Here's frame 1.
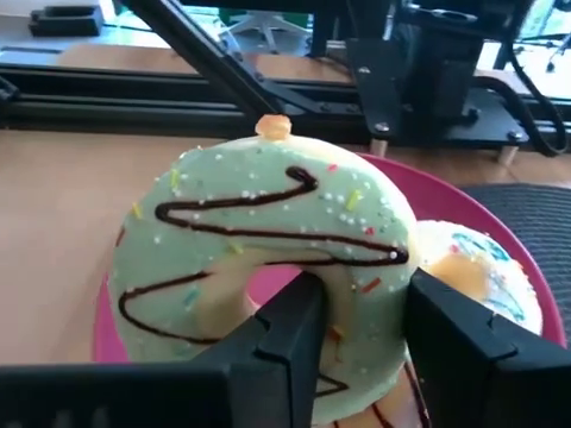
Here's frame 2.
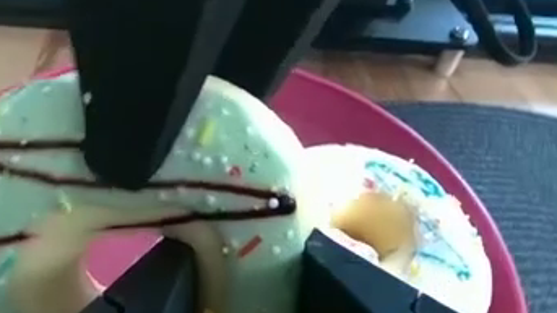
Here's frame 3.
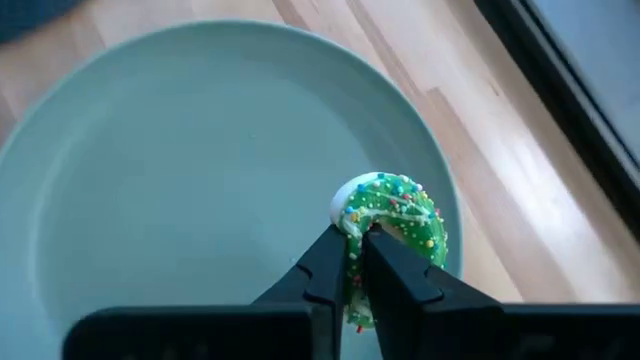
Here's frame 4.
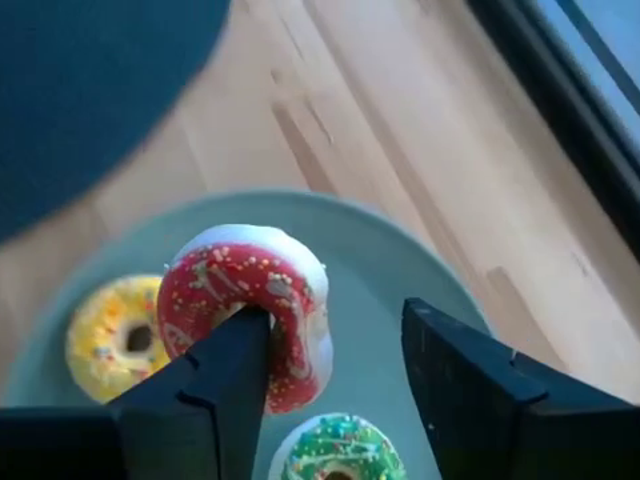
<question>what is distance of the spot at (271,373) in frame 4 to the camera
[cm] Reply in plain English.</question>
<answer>Estimated at 10.1 cm.</answer>
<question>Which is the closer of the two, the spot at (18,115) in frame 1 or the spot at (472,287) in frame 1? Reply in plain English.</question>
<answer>The nearer one is the spot at (472,287) in frame 1.</answer>
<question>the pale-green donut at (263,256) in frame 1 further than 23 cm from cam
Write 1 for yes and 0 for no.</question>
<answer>0</answer>
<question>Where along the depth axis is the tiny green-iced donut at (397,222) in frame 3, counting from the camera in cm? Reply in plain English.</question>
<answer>Close to 10.4 cm.</answer>
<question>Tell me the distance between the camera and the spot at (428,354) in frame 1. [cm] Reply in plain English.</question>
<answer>Somewhere near 8.0 cm.</answer>
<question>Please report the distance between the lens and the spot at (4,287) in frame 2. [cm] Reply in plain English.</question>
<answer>Looks like 9.7 cm.</answer>
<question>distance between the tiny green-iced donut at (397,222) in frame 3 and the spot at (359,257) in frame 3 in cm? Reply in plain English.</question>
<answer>The distance is about 1.8 cm.</answer>
